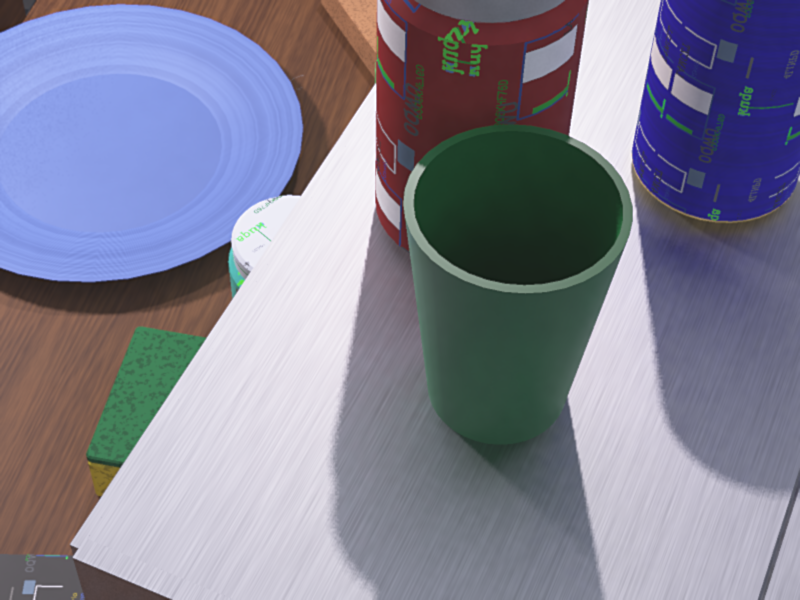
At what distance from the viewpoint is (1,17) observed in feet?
4.751

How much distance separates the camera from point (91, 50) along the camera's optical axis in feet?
3.513

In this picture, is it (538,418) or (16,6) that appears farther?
(16,6)

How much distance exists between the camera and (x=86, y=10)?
108.2 cm

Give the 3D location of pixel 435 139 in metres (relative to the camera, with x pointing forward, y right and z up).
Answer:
(0.514, 0.012, 0.054)

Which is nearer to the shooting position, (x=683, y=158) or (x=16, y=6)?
(x=683, y=158)

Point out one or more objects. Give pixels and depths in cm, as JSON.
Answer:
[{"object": "plate", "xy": [134, 140], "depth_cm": 102.3}]

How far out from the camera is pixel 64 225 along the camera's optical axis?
973 millimetres

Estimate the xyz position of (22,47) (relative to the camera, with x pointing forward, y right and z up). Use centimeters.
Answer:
(106.3, -26.5, 17.7)

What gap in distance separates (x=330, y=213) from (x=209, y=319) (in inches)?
14.19

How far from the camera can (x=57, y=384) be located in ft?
2.949

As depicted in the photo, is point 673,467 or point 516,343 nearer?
point 516,343

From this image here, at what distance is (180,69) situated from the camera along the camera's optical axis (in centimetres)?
106.4

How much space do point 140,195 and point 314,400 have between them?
0.493m

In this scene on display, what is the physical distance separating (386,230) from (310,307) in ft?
0.141

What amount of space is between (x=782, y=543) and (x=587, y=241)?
118mm

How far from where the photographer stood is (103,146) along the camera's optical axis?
1.019 m

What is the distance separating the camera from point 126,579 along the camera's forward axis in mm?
484
